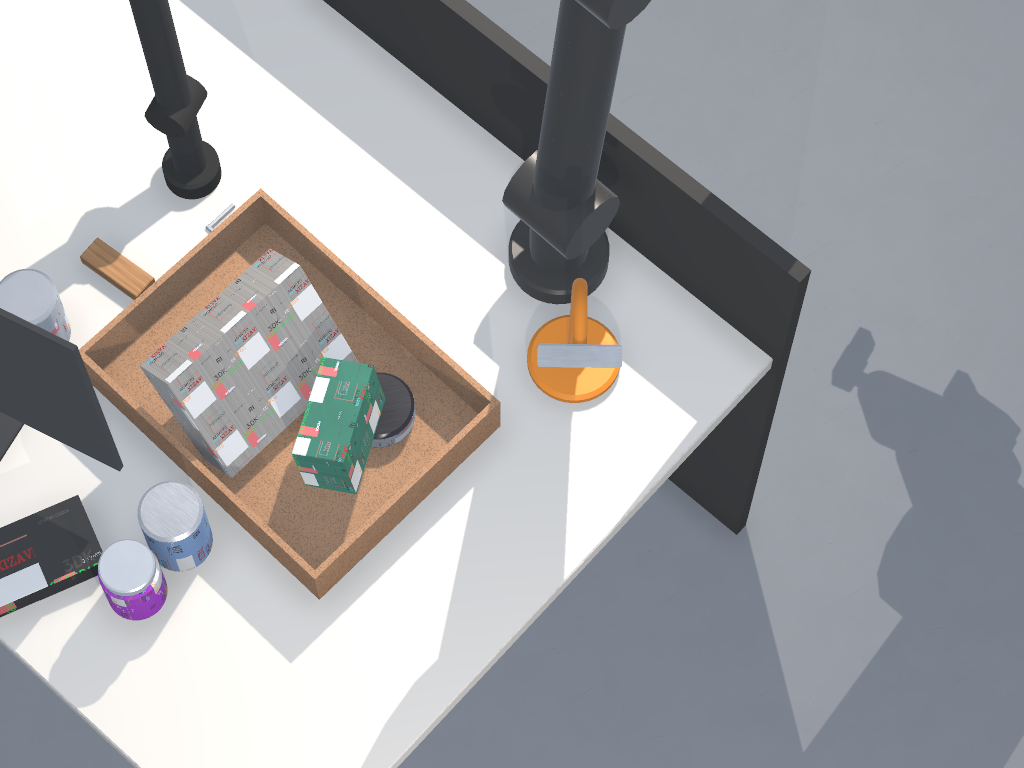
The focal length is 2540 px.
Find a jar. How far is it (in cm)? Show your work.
Location: (132, 579)
Edge pixels: (104, 592), (159, 566)
Span in the image = sqrt((159 - 104)**2 + (592 - 566)**2) = 61 px
Actual span ~ 6.8 cm
Depth = focal length * actual span / span in the image = 2540 * 6.8 / 61 = 283.1 cm
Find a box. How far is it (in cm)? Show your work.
Location: (247, 362)
Edge pixels: (181, 426), (320, 300)
Span in the image = sqrt((320 - 181)**2 + (426 - 300)**2) = 188 px
Actual span ~ 21.6 cm
Depth = focal length * actual span / span in the image = 2540 * 21.6 / 188 = 291.8 cm
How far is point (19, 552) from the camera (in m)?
2.912
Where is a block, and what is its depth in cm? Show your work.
Location: (116, 269)
Edge pixels: (87, 248), (145, 289)
Span in the image = sqrt((145 - 87)**2 + (289 - 248)**2) = 71 px
Actual span ~ 9.0 cm
Depth = focal length * actual span / span in the image = 2540 * 9.0 / 71 = 322.0 cm
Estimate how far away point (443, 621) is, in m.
2.916
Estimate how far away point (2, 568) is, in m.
2.904
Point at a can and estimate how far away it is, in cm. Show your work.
Location: (175, 525)
Edge pixels: (144, 536), (206, 515)
Span in the image = sqrt((206 - 144)**2 + (536 - 515)**2) = 65 px
Actual span ~ 7.2 cm
Depth = focal length * actual span / span in the image = 2540 * 7.2 / 65 = 281.4 cm
